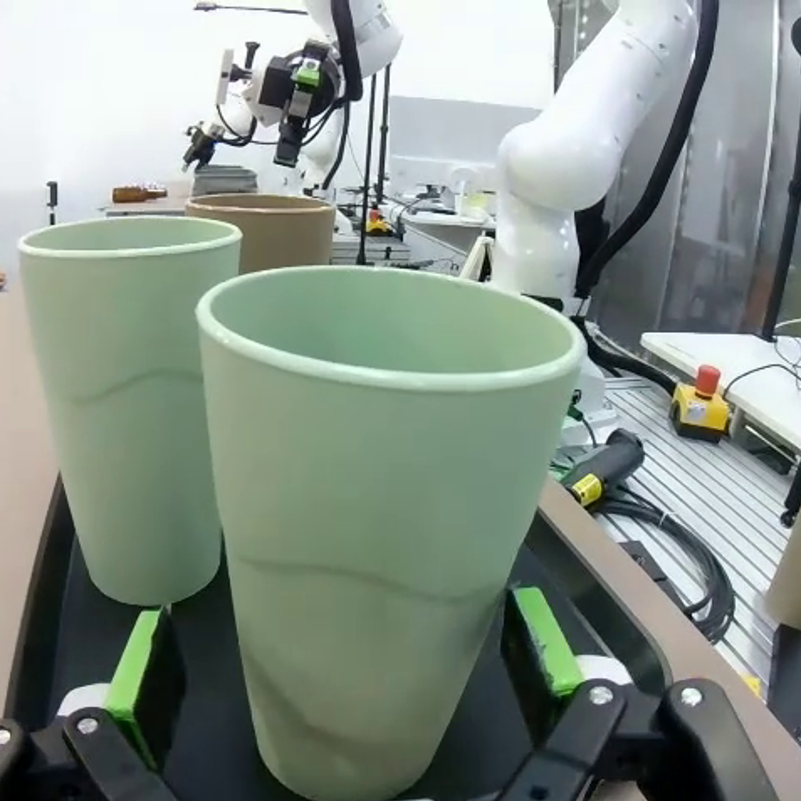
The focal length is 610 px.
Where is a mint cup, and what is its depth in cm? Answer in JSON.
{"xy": [387, 403], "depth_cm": 10.1}
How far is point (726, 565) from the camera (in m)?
0.53
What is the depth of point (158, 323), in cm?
19.5
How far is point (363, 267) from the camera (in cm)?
17.3
